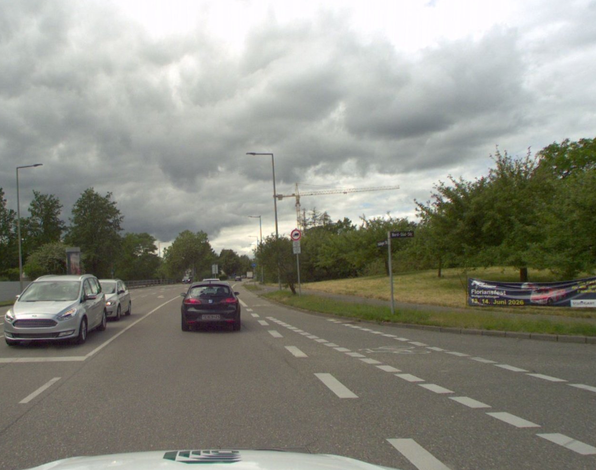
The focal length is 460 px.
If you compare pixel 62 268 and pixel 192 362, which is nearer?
pixel 192 362

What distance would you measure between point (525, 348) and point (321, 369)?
16.7 feet

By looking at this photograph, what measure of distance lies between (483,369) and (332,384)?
8.90ft

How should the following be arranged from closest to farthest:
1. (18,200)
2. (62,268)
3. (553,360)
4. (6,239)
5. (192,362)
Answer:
(192,362)
(553,360)
(18,200)
(62,268)
(6,239)

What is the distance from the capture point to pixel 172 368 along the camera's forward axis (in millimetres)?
7462

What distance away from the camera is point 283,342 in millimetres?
10761

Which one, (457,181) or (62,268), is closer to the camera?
(457,181)

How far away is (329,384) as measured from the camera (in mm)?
6529

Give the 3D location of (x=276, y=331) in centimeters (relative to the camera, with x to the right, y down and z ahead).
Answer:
(-69, 266, 1288)

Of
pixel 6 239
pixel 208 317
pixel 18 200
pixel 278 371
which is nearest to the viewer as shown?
pixel 278 371

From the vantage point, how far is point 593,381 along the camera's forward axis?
749cm

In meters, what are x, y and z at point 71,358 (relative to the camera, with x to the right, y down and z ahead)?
(-4.37, 2.34, 8.13)

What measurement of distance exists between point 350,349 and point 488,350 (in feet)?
8.89

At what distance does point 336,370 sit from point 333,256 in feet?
131

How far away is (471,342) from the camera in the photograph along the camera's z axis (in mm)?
11365

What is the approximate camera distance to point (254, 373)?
722 cm

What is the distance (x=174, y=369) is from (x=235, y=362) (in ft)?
3.96

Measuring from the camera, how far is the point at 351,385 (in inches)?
260

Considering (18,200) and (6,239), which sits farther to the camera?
(6,239)

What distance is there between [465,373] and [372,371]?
52.1 inches

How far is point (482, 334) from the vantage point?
13.0 meters

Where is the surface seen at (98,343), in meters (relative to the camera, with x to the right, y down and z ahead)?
(-4.75, 2.53, 10.16)

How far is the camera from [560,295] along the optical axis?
1727 cm
